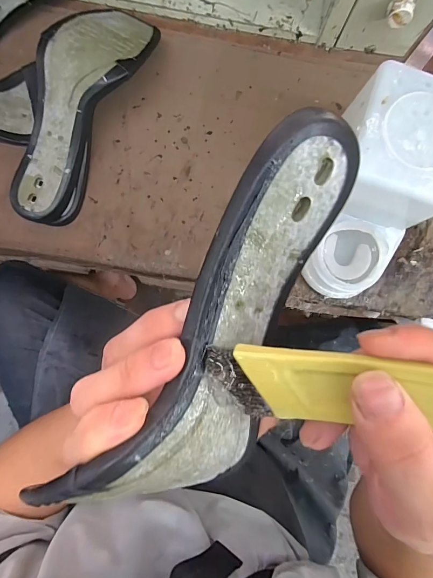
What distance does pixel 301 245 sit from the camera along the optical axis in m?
0.158

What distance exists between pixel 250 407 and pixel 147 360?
0.163 feet

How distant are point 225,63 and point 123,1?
134 mm

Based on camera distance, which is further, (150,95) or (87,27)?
(150,95)

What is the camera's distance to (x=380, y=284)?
15.43 inches

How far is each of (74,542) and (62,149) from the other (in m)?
0.345

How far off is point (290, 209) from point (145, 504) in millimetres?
279

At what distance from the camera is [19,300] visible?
47.1 cm

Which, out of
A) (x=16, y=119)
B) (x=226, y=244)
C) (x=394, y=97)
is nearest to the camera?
(x=226, y=244)

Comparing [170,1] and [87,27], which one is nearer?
[87,27]

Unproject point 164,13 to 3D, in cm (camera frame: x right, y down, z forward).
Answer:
(-6.1, -32.1, 39.3)

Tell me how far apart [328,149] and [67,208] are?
31.8 centimetres

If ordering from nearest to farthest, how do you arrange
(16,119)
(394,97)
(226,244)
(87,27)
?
(226,244) → (394,97) → (87,27) → (16,119)

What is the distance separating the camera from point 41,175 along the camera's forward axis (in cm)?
35.6

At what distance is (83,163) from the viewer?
37.5 centimetres

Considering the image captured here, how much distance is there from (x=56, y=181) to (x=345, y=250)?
0.318 meters

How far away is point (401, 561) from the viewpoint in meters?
0.270

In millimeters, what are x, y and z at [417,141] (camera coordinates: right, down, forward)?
(171, -126, 281)

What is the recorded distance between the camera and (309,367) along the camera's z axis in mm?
137

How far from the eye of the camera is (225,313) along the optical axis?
0.491 feet

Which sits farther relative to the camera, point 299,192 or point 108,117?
point 108,117

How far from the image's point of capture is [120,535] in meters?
0.264

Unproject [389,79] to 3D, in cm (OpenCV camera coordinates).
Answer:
(14.7, -17.8, 28.1)
